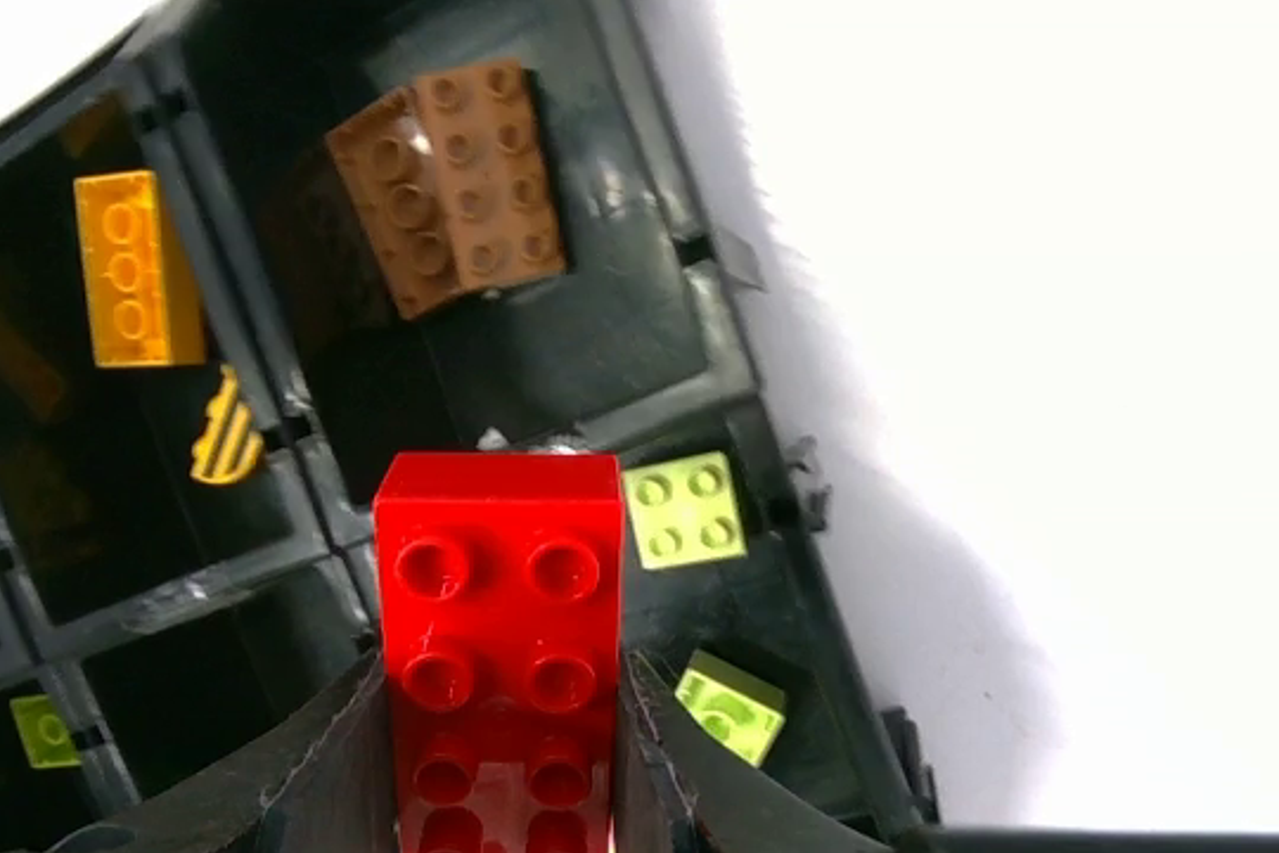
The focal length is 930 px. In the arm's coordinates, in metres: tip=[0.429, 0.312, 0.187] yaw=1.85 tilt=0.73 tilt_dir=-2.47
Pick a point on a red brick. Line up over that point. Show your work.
Red brick: at (498, 666)
Going straight down, the gripper lands at: (505, 669)
Error right in the image: about 0.005 m
Error up in the image: about 0.006 m
Image right, in the arm's axes = (cos(yaw), sin(yaw)) = (cos(1.85), sin(1.85)) = (-0.276, 0.961)
Image up, in the arm's axes = (-sin(yaw), cos(yaw)) = (-0.961, -0.276)
Move = error right * image right + error up * image up = 0.005 * (-0.276, 0.961) + 0.006 * (-0.961, -0.276) = (-0.007, 0.003) m
Target = tip + move = (0.429, 0.312) + (-0.007, 0.003) = (0.422, 0.315) m
Distance to move = sqrt((-0.007)^2 + 0.003^2) = 0.008 m
Lined up already (within 0.02 m)? 0.008 < 0.02, so yes
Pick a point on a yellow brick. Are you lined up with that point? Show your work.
Yellow brick: at (138, 268)
Going straight down, the gripper lands at: (505, 669)
Error right in the image: about -0.188 m
Error up in the image: about 0.079 m
Image right, in the arm's axes = (cos(yaw), sin(yaw)) = (cos(1.85), sin(1.85)) = (-0.276, 0.961)
Image up, in the arm's axes = (-sin(yaw), cos(yaw)) = (-0.961, -0.276)
Move = error right * image right + error up * image up = -0.188 * (-0.276, 0.961) + 0.079 * (-0.961, -0.276) = (-0.024, -0.202) m
Target = tip + move = (0.429, 0.312) + (-0.024, -0.202) = (0.405, 0.110) m
Distance to move = sqrt((-0.024)^2 + (-0.202)^2) = 0.203 m
Lined up (within 0.02 m)? 0.203 >= 0.02, so no
